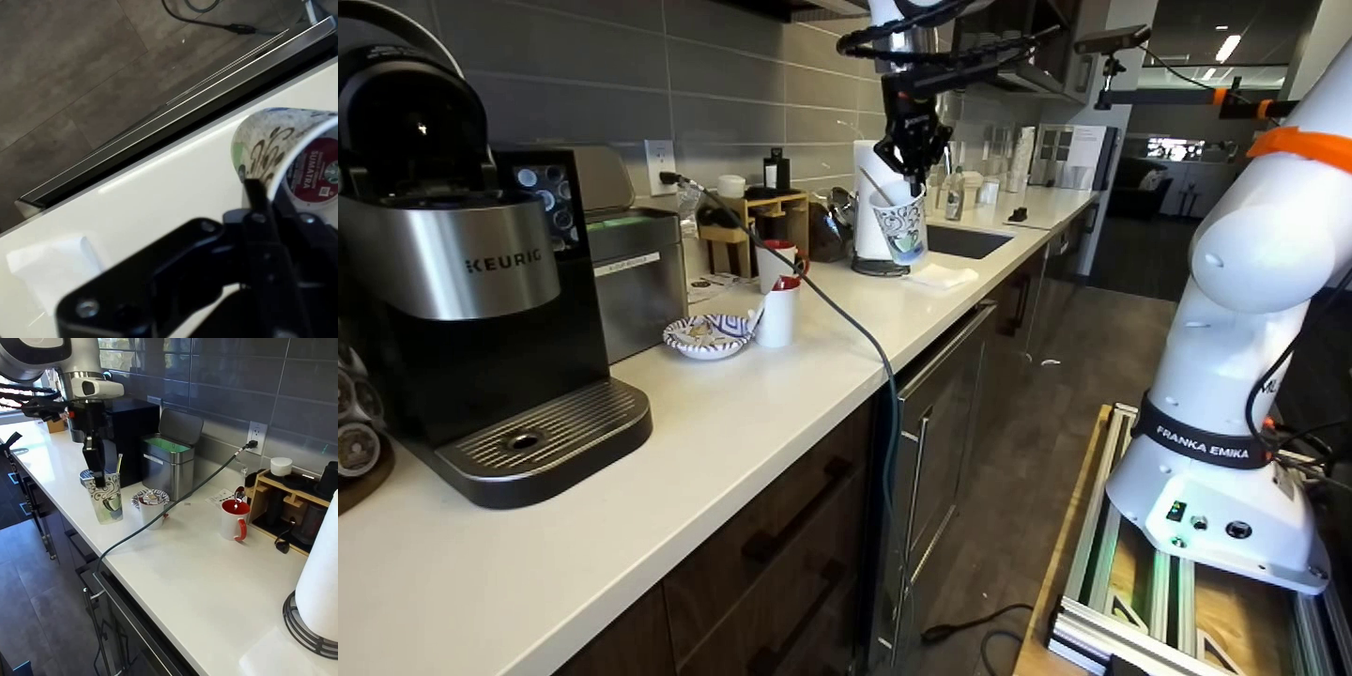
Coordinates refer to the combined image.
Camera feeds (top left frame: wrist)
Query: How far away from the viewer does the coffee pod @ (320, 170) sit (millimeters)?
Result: 218 mm
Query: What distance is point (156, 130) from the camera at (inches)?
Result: 21.0 in
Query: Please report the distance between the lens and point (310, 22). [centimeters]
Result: 46.4 cm
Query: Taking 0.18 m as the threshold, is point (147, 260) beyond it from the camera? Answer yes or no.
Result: no
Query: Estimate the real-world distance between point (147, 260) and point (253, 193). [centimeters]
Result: 6.5 cm
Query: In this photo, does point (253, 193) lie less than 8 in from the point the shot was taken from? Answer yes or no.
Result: yes
